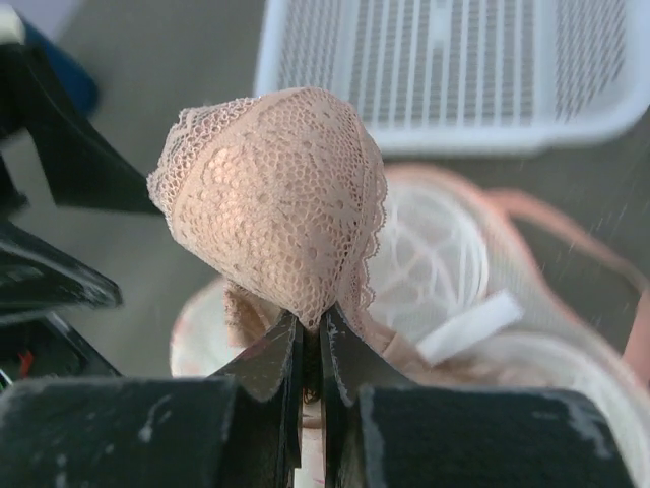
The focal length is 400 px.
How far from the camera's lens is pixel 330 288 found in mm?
118

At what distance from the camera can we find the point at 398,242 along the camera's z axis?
348 millimetres

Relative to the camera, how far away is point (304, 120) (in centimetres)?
12.3

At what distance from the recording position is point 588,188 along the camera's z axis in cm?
32.6

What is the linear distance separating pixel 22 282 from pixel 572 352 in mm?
335

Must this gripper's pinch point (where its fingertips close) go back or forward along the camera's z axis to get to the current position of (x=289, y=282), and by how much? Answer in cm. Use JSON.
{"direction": "back", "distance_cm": 3.7}

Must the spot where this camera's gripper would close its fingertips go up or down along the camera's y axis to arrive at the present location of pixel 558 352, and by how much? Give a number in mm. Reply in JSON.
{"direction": "down", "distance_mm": 55}

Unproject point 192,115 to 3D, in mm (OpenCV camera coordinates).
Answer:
(-42, -42, 125)

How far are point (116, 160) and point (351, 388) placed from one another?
240 mm

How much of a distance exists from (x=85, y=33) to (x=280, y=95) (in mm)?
571

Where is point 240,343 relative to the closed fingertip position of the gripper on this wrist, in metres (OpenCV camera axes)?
(-0.026, 0.014, -0.007)

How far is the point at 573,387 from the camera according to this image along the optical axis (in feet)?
0.928

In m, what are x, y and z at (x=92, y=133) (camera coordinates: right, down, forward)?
(-0.145, -0.071, 0.246)

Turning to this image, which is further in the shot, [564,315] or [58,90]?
[564,315]

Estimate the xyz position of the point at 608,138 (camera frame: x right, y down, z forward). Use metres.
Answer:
(0.238, -0.091, 0.330)

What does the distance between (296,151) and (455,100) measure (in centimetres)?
30.2

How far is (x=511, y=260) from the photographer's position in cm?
30.2

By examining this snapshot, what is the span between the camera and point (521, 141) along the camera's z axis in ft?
0.805

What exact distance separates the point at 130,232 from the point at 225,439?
1.527 ft

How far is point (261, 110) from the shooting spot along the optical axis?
0.404 ft

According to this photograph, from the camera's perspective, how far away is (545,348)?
0.288m

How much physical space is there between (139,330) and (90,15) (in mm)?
445

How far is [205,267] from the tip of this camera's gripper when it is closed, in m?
0.285

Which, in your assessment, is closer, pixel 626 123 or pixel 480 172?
pixel 626 123

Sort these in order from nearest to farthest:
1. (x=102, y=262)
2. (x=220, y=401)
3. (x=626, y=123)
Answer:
(x=220, y=401), (x=626, y=123), (x=102, y=262)

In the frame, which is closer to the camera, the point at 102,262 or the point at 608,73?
the point at 608,73

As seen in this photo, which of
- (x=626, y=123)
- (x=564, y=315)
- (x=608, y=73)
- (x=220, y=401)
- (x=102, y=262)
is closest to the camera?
(x=220, y=401)
